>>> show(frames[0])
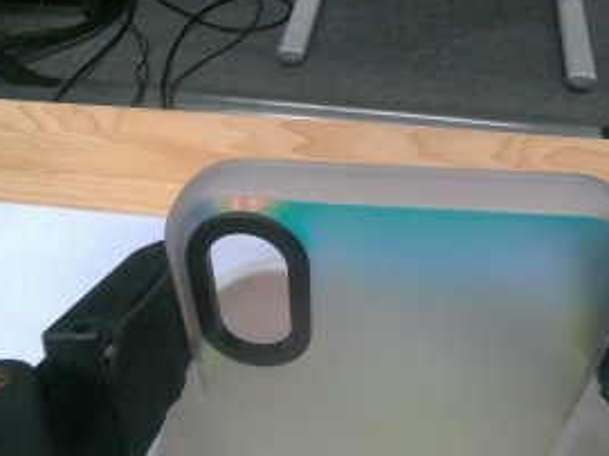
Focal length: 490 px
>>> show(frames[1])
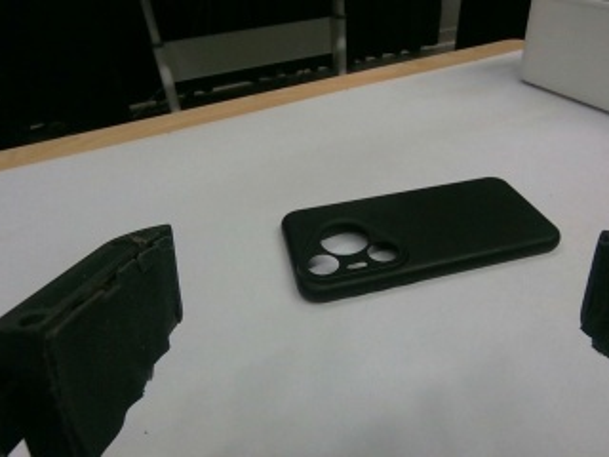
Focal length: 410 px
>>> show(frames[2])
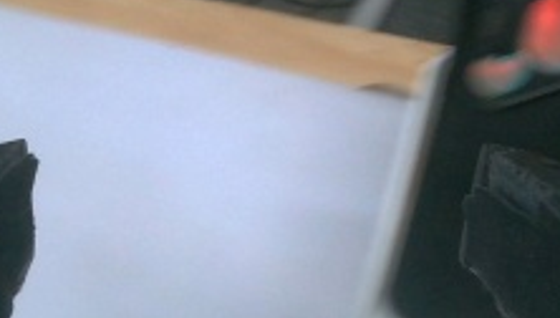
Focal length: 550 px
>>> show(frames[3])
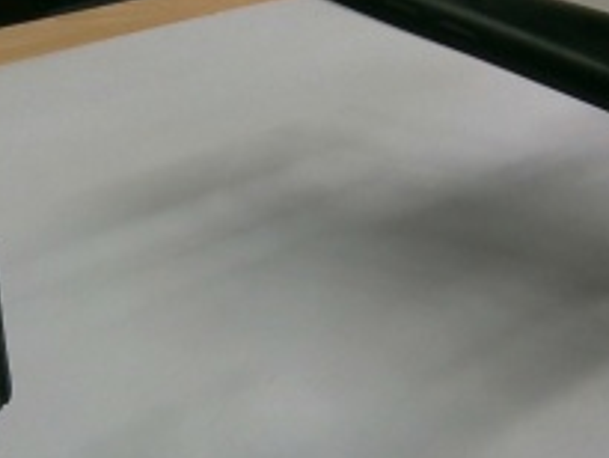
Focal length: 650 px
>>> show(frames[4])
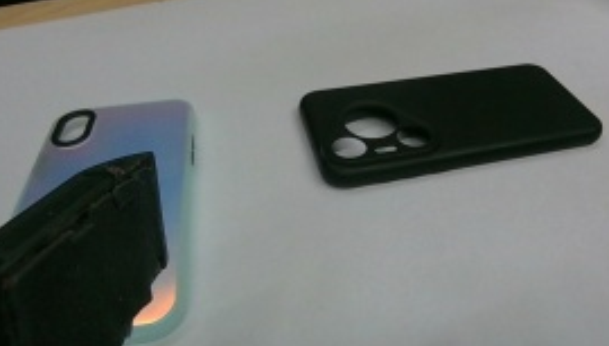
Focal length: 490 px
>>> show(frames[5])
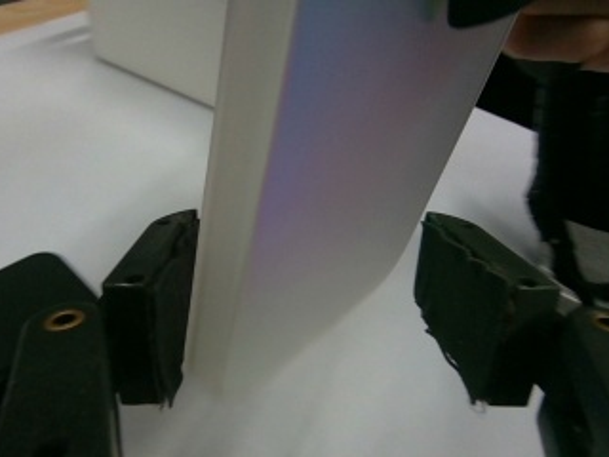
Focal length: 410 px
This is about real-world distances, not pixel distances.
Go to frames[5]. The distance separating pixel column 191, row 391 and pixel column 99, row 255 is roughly 9.3 centimeters.
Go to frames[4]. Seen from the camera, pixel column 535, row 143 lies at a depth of 25.2 centimeters.
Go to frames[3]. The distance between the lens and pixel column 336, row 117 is 36.1 centimeters.
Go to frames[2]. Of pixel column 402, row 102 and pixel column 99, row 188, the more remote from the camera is pixel column 402, row 102.
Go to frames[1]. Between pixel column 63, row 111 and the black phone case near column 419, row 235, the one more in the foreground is the black phone case near column 419, row 235.
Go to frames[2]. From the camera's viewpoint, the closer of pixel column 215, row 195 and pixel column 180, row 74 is pixel column 215, row 195.
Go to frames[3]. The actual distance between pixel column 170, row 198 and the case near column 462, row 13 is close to 16.3 centimeters.
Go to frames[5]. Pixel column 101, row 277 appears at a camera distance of 21.1 centimeters.
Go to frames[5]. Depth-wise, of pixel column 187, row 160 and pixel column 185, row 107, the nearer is pixel column 187, row 160.
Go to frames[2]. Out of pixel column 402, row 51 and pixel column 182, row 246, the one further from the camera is pixel column 402, row 51.
